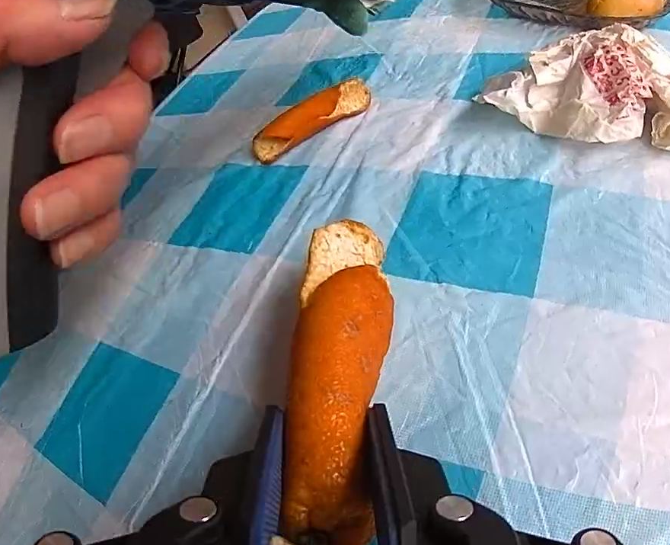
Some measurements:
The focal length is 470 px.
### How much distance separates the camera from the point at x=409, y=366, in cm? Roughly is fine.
about 14 centimeters

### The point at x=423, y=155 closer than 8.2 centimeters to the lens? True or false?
false

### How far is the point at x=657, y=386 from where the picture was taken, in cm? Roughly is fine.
about 10 centimeters

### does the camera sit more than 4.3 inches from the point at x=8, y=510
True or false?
true

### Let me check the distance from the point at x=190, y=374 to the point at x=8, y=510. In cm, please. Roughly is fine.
about 10 centimeters

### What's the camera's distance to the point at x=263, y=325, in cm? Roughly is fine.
about 16 centimeters

